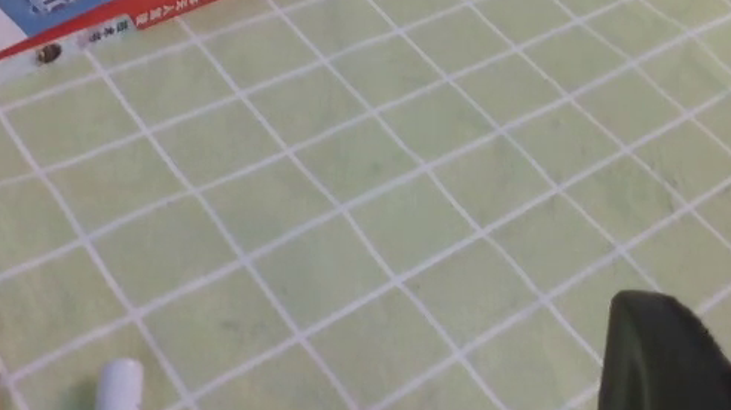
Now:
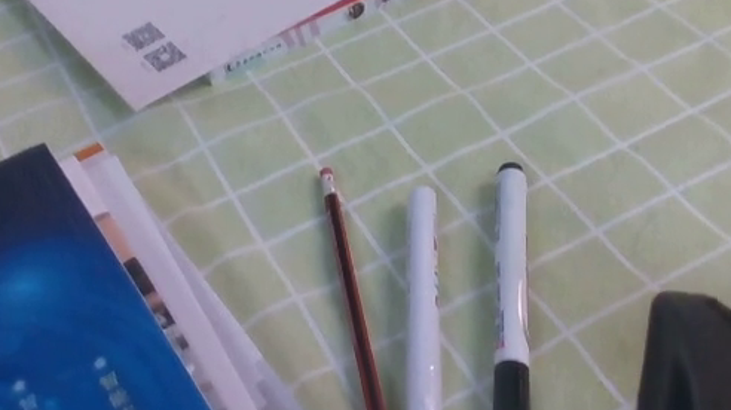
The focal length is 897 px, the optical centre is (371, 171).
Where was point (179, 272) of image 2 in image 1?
out of view
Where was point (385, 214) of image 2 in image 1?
[65, 394]
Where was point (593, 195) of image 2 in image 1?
[359, 361]
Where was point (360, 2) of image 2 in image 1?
[54, 43]
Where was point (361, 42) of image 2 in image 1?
[54, 101]
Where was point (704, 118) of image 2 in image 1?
[496, 244]
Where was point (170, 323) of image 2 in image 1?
out of view
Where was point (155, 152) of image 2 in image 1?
out of view
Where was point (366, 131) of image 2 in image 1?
[49, 249]
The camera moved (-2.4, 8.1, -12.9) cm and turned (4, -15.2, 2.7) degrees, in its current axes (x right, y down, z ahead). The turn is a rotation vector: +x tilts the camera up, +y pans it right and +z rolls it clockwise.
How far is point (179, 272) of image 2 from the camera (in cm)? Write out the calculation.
Same point in image 1: out of view, so can't triangulate
Estimated depth ≈ 40.1 cm
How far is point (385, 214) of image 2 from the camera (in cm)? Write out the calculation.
Same point in image 1: (65, 394)
Lens distortion: small
Without the rotation = (65, 394) rotated by (-4, 15.2, -2.7) degrees = (322, 457)
Disparity in y = 457 - 214 = 243 px
Pixels from centre = 457 - 171 = 286 px
Depth = (focal length · move down - pixels from centre · move ahead) / disparity = (897 · 8.1 - 286 · (-12.9)) / 243 = (7265.7 - (-3689.4)) / 243 = 10955.1 / 243 = 45.1 cm
